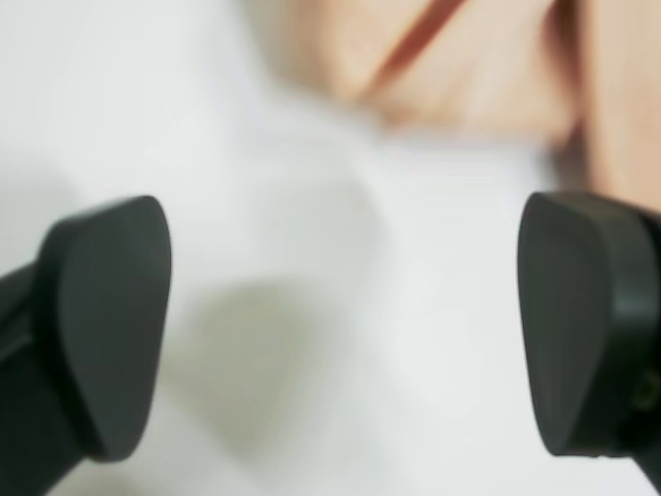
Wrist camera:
### What depth does the camera see pixel x=361, y=362 at (centimetres)? Leave out the unit.
16.4

### please estimate depth for pixel x=103, y=166
Give it in centimetres. Leave out the unit.
18.3

### Measure pixel x=382, y=430 to pixel x=361, y=362, straight line. Give it in centimetres. Leave out the unit.
1.9

### How far from pixel x=103, y=166 is pixel x=192, y=73 (centimetres)? Leave out the unit.
3.7

